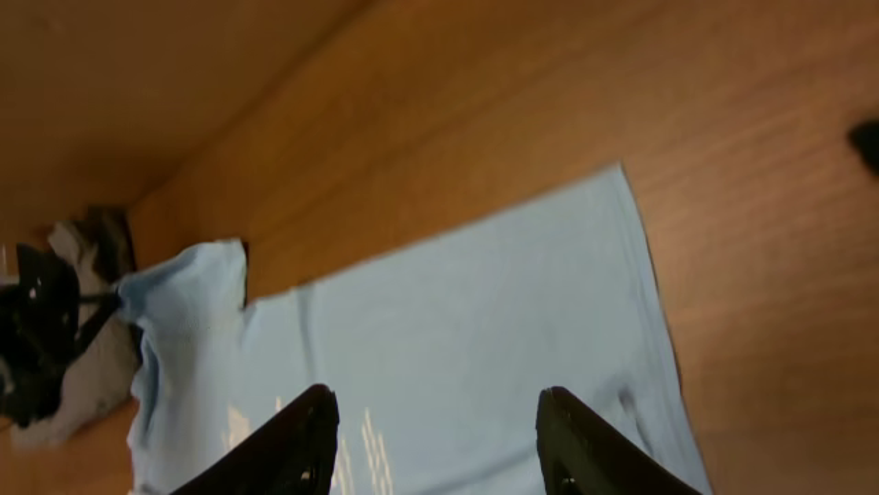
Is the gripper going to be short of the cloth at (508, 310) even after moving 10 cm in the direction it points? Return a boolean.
True
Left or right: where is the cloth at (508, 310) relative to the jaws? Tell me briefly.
Going by the photo, right.
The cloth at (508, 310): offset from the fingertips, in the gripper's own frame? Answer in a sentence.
Go 5.6 cm to the right, 11.9 cm down and 22.5 cm forward.
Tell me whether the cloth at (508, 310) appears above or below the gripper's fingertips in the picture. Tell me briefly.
In the picture, the cloth at (508, 310) is above the gripper's fingertips.
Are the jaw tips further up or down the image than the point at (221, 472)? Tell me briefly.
The jaw tips are further up in the image.
